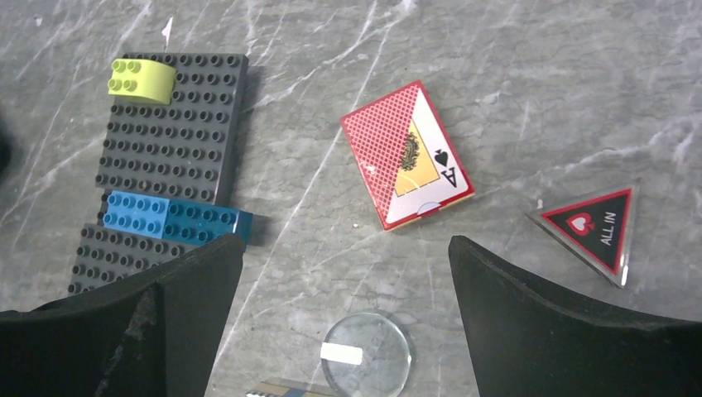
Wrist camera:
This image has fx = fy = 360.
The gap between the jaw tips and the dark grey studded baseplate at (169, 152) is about 22.1cm.
